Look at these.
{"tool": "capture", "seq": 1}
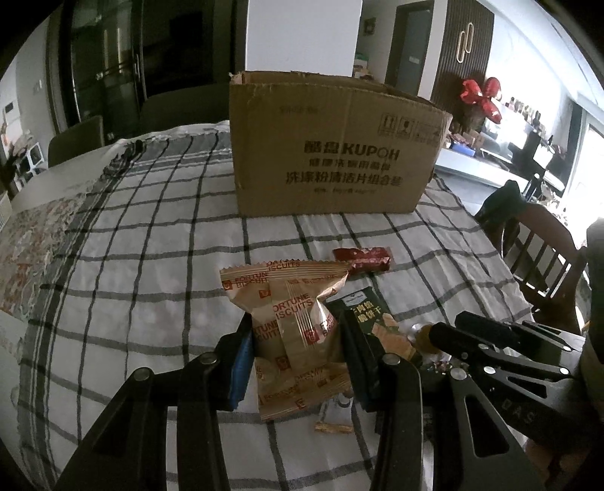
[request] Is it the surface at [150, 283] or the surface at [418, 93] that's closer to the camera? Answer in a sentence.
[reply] That's the surface at [150, 283].
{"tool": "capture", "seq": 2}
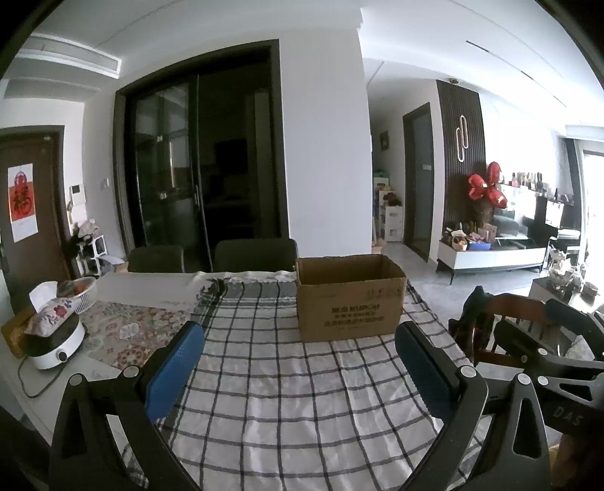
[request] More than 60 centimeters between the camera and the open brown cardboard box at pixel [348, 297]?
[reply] nope
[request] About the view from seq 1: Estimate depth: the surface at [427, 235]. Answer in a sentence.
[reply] The depth is 26.7 centimeters.
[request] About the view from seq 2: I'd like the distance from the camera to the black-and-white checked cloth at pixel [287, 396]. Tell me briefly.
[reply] 35.9 centimeters from the camera.
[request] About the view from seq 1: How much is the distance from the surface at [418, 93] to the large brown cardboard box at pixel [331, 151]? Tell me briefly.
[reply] Close to 268.5 centimeters.
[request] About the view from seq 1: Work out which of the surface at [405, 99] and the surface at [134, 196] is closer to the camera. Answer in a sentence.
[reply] It looks like the surface at [405, 99] is nearer.
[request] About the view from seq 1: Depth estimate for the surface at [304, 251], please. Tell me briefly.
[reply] Roughly 23.4 centimeters.
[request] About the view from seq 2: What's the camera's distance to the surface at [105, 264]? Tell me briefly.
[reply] Maybe 163.6 centimeters.
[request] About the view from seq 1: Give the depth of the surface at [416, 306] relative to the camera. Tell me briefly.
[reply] Roughly 19.8 centimeters.
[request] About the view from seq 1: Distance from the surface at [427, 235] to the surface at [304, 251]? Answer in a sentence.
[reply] My estimate is 16.5 centimeters.
